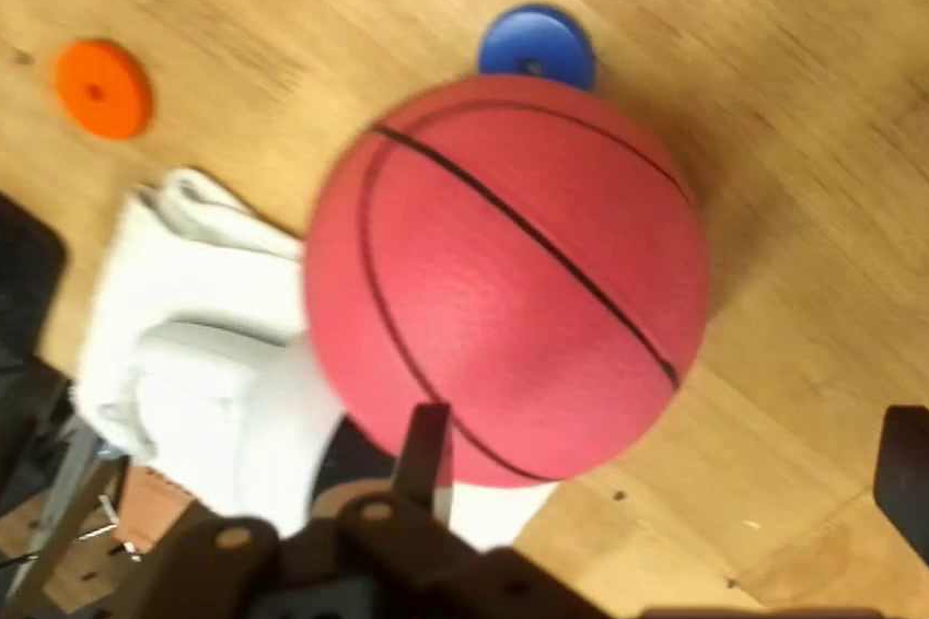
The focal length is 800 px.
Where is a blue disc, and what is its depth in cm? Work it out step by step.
Pixel: (538, 43)
Edges: (485, 35), (593, 52)
Size in the image = √((593 - 485)² + (52 - 35)²) = 109 px
Actual size ≈ 3.4 cm
Distance from the camera = focal length · actual size / size in the image = 800 · 3.4 / 109 = 25.0 cm
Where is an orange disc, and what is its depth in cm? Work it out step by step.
Pixel: (104, 90)
Edges: (103, 39), (103, 138)
Size in the image = 138 - 39 = 99 px
Actual size ≈ 3.7 cm
Distance from the camera = focal length · actual size / size in the image = 800 · 3.7 / 99 = 29.9 cm
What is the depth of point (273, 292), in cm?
31.5
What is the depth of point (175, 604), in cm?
9.5
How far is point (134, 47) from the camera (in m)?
0.292
